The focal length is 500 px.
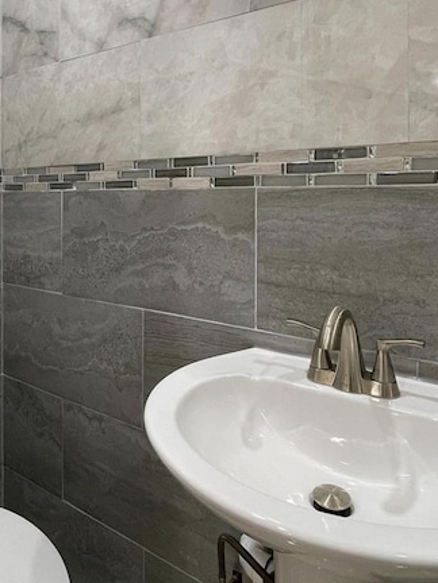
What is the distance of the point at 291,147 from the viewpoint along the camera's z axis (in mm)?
1038

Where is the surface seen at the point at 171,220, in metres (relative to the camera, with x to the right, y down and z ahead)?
(-0.12, -0.18, 1.23)

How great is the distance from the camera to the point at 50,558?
111 cm

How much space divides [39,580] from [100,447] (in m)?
0.44

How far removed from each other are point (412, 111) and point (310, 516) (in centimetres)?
69

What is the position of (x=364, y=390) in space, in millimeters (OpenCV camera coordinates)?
(243, 158, 943)

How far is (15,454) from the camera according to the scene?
1707 mm

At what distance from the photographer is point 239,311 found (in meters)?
1.17

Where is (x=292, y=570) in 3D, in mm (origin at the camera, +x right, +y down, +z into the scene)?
(103, 409, 868)

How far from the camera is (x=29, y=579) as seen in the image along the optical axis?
1.05 m

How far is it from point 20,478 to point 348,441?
3.94ft

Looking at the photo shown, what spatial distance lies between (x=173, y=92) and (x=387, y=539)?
979 millimetres

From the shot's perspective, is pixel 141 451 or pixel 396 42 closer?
pixel 396 42

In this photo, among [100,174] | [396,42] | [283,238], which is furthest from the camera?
[100,174]

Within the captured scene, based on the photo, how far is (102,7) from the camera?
1.25m

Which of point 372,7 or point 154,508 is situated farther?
point 154,508

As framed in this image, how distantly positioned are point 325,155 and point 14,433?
135 cm

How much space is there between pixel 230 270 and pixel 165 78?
0.50m

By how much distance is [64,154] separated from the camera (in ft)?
4.61

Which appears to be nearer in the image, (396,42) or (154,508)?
(396,42)

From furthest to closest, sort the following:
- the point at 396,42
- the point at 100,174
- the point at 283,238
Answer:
the point at 100,174, the point at 283,238, the point at 396,42

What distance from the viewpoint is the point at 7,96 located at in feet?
5.00

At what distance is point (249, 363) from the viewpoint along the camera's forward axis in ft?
3.54
